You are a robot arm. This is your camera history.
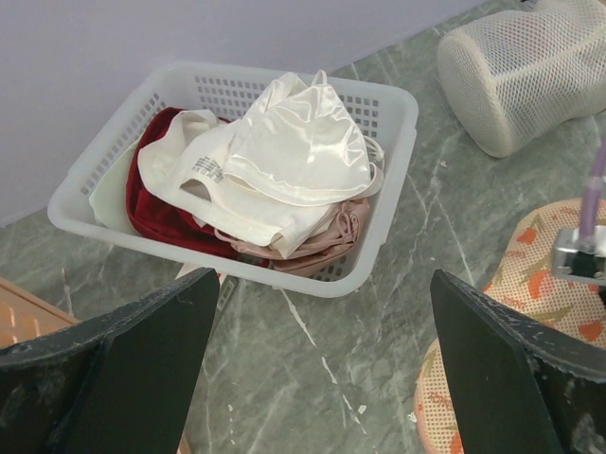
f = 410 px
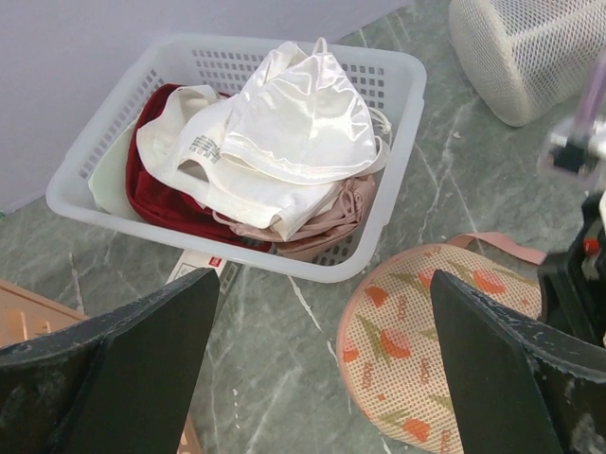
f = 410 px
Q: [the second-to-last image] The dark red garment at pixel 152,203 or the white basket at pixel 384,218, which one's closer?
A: the white basket
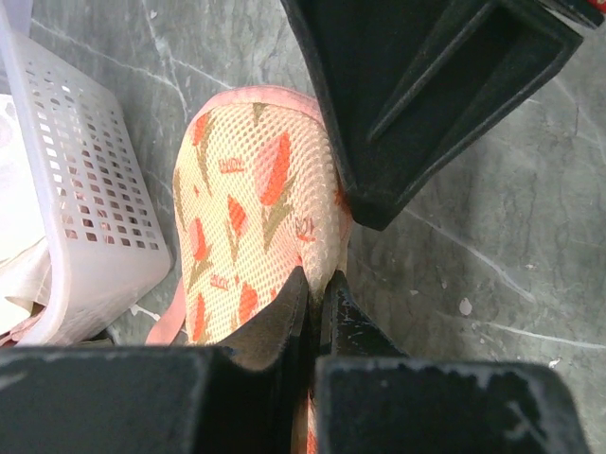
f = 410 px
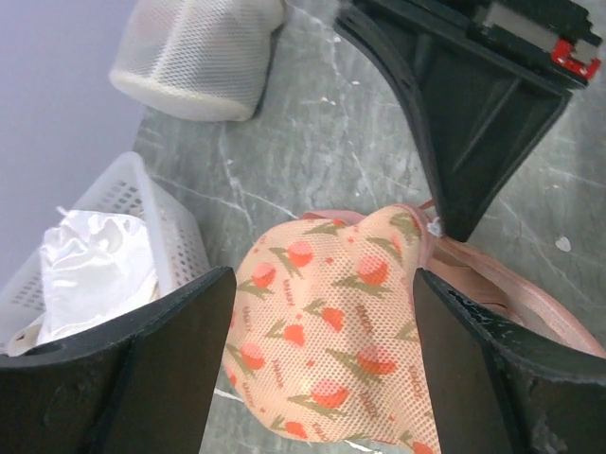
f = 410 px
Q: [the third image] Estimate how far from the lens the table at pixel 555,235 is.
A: 0.180 m, roughly.
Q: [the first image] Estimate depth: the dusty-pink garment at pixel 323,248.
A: Approximately 0.417 m.
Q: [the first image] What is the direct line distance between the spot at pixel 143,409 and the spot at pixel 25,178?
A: About 0.582 m, straight-line.
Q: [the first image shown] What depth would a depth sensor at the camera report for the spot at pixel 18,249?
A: Approximately 0.562 m.
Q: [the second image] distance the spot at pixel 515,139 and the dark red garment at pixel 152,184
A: Estimated: 0.422 m.
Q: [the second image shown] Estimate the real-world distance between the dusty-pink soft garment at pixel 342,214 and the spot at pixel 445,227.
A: ~0.117 m
